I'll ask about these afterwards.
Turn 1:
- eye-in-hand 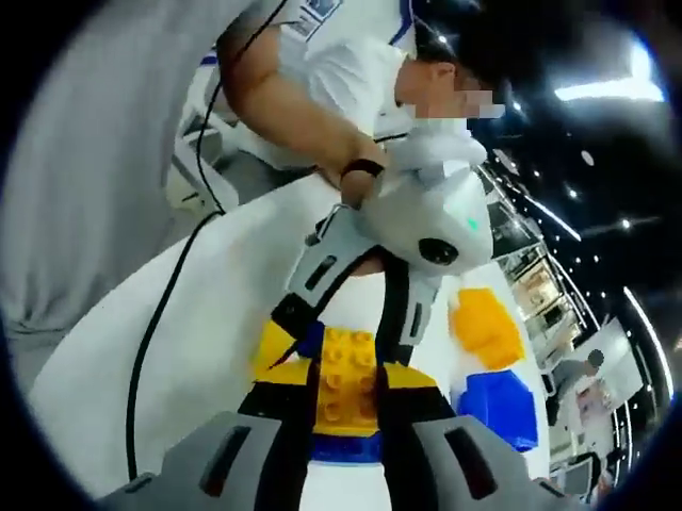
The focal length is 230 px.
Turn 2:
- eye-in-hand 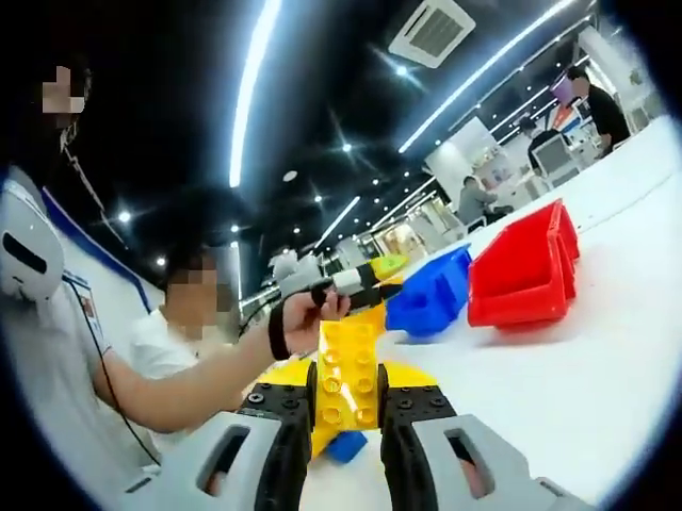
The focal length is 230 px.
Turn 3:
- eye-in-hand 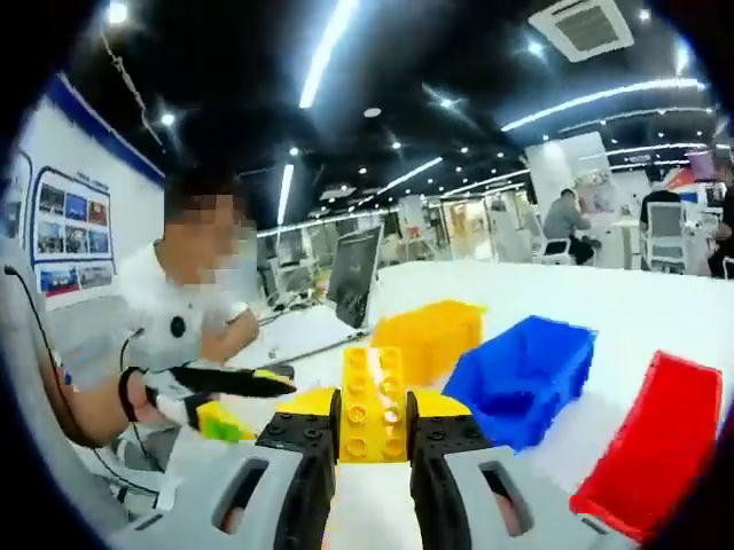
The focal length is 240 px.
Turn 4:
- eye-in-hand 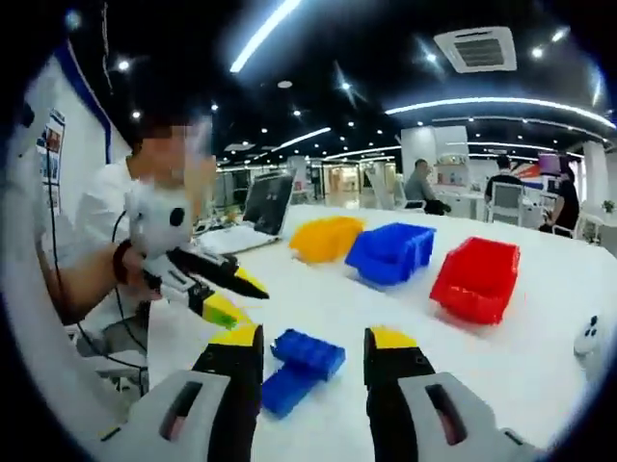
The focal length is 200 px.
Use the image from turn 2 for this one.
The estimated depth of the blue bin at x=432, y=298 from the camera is 28.6 cm.
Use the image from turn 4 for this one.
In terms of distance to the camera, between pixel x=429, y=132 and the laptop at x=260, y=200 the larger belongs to pixel x=429, y=132.
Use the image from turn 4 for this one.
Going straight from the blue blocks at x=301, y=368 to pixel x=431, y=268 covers 33.9 cm.
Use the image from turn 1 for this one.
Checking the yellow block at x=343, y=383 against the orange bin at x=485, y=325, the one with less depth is the yellow block.
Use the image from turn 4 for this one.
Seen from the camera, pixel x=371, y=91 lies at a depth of 282.5 cm.
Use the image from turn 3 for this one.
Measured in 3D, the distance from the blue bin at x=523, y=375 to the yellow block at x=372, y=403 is 26.3 cm.
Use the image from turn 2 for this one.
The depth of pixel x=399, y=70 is 201.7 cm.
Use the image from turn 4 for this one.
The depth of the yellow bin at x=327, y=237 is 44.6 cm.
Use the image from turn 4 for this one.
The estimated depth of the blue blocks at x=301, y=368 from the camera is 15.1 cm.
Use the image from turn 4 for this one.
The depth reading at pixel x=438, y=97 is 257.8 cm.
